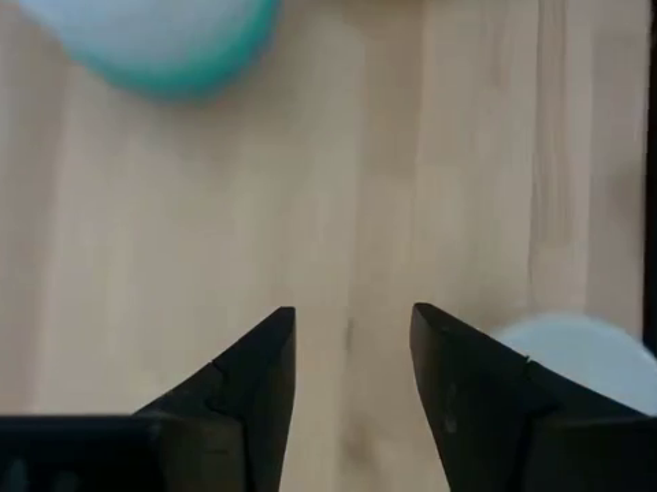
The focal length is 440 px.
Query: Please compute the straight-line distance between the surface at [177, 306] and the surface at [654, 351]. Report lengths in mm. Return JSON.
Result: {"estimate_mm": 376}
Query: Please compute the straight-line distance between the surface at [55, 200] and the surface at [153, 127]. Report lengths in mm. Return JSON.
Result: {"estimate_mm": 95}
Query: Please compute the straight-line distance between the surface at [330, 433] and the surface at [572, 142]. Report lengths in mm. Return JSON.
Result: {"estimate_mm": 307}
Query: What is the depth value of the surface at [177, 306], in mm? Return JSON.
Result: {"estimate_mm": 338}
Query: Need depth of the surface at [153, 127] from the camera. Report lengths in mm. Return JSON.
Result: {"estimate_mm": 351}
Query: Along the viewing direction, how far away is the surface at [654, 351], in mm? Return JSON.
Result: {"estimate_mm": 356}
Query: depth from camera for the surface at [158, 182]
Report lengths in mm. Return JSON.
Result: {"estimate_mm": 347}
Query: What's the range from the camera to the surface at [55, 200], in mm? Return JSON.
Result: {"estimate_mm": 333}
